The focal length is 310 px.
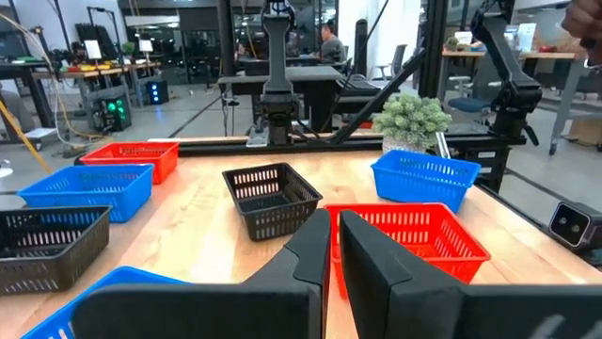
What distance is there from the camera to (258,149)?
747 millimetres

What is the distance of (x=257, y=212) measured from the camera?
381mm

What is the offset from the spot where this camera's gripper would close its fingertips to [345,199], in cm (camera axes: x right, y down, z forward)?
(6.1, 2.7, 41.0)

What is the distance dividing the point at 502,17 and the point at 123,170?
3.533 ft

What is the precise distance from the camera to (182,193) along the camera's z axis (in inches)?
21.74

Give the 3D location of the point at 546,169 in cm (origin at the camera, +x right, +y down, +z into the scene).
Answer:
(228.9, -2.1, 284.8)

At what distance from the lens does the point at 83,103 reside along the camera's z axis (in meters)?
3.998

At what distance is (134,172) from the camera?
0.528 metres

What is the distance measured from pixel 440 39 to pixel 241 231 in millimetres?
609

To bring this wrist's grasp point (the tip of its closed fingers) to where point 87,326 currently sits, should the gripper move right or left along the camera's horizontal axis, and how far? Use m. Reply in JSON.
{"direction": "left", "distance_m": 0.036}

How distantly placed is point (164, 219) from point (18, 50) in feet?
14.212

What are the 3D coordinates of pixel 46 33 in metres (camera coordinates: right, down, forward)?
(-3.039, -1.639, 3.567)

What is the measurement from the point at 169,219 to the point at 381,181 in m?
0.340

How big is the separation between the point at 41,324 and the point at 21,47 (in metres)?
4.546

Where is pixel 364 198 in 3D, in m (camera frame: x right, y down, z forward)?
(0.104, 0.044, 0.522)

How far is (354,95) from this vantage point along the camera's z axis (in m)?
1.140

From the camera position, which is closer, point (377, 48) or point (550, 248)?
point (550, 248)

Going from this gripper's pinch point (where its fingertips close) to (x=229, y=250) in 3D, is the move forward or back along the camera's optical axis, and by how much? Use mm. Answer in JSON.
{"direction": "forward", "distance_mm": 282}

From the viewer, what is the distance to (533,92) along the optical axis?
742 millimetres

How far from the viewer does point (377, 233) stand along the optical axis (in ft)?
0.272

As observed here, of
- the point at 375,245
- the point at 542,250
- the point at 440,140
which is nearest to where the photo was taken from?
the point at 375,245

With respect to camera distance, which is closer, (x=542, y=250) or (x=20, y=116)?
(x=542, y=250)

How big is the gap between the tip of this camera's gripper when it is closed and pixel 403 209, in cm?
29.5

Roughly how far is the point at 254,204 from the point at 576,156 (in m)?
3.945

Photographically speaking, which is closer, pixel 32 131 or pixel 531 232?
pixel 531 232

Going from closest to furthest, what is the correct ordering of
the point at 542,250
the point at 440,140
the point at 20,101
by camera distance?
the point at 542,250
the point at 440,140
the point at 20,101

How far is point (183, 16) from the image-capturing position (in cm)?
416.4
